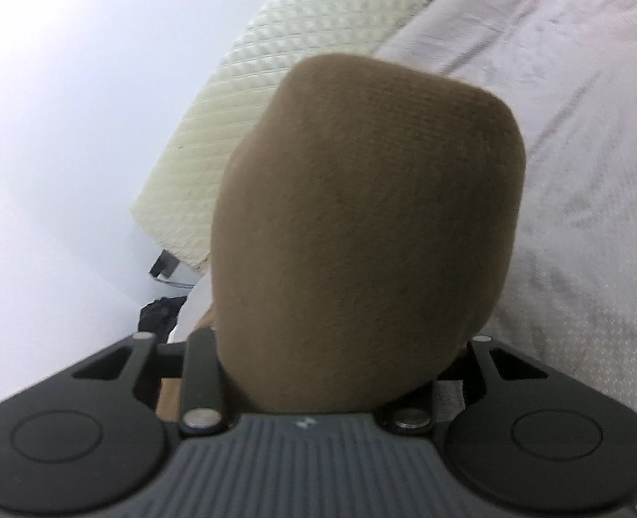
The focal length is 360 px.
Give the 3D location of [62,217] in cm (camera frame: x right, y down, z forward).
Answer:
(-107.9, -16.0, 121.9)

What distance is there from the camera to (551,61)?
0.325 metres

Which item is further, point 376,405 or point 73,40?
point 73,40

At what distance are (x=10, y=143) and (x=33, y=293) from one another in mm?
655

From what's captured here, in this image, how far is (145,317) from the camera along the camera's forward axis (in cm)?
136.3

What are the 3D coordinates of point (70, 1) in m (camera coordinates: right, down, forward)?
(-0.956, -0.976, 0.847)

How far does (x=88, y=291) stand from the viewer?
1.325 metres

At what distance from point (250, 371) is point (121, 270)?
152.1 centimetres

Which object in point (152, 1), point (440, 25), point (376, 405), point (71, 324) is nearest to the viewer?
point (376, 405)

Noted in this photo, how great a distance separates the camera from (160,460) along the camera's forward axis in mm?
47

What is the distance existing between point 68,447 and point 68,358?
1436mm

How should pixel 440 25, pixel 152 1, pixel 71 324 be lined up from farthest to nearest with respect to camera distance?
pixel 71 324, pixel 152 1, pixel 440 25

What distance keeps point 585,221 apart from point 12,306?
160.8 centimetres

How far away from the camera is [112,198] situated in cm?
122.1

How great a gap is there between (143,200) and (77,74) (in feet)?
1.927

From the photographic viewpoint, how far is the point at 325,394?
68 mm

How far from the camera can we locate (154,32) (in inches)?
38.60

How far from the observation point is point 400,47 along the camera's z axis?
0.671 m

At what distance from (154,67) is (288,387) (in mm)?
1327

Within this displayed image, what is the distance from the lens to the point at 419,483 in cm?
4.6

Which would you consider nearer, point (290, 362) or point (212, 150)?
point (290, 362)

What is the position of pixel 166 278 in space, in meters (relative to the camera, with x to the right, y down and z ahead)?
(-0.635, 0.089, 1.399)

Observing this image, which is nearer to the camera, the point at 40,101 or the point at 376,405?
the point at 376,405
